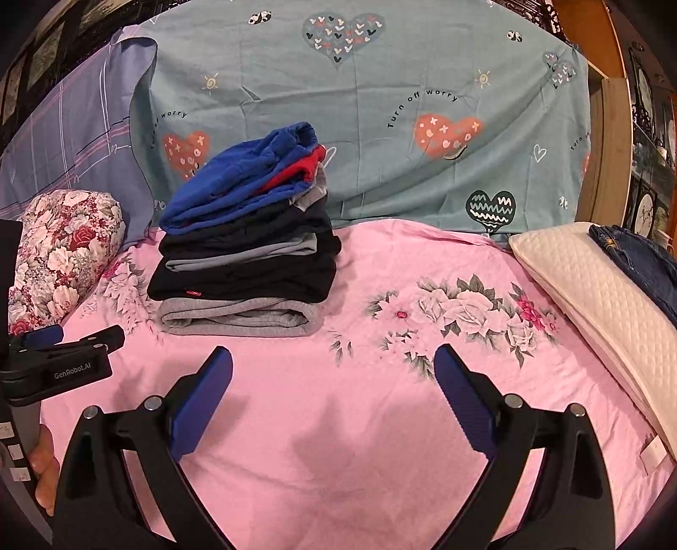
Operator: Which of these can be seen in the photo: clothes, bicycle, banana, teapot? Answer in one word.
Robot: Clothes
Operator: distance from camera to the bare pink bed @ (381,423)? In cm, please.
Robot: The bare pink bed @ (381,423) has a depth from the camera of 23.8 centimeters.
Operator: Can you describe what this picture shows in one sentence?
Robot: A stack of folded clothes sits on a bed with a pink floral sheet, with black gripper jaws in the foreground and a patterned blue-green cloth hanging behind.
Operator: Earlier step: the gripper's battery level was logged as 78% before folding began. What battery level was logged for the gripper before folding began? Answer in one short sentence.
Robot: The logged battery level was 78%.
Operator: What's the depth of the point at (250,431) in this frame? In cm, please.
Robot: The point at (250,431) sits 22.5 centimeters from the camera.
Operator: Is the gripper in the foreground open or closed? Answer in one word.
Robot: Open
